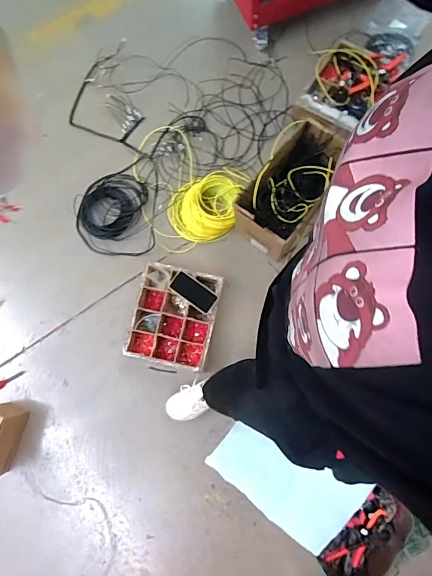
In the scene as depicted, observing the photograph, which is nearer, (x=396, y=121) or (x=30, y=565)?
(x=396, y=121)

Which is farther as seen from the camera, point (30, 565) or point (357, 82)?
point (357, 82)

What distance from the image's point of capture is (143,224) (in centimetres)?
142.2

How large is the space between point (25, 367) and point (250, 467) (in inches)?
33.42

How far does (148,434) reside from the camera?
131.0cm

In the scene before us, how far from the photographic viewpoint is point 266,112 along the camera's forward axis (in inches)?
61.03

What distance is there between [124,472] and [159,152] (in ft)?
3.737

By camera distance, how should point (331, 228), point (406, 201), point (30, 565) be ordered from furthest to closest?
point (30, 565)
point (331, 228)
point (406, 201)

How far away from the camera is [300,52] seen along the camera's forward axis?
156.5 centimetres

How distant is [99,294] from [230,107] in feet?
2.921

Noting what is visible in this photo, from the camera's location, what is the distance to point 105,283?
4.782 ft

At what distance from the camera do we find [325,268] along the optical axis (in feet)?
0.804

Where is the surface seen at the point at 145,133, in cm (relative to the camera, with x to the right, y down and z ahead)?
(-27.2, -59.4, 151.9)

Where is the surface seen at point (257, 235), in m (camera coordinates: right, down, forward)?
(0.136, -0.174, 1.298)

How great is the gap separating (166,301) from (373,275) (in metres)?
1.151

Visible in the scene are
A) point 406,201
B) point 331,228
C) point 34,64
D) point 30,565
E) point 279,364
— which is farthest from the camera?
point 34,64

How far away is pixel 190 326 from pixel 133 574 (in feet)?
2.622

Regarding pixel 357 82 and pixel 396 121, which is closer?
pixel 396 121

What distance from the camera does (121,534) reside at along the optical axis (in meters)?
1.261

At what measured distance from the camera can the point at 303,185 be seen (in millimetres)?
1326

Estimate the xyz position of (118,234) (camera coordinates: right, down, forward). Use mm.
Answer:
(-352, -196, 1425)

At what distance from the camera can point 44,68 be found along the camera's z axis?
1.483 meters

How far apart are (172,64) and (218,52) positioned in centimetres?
19.3
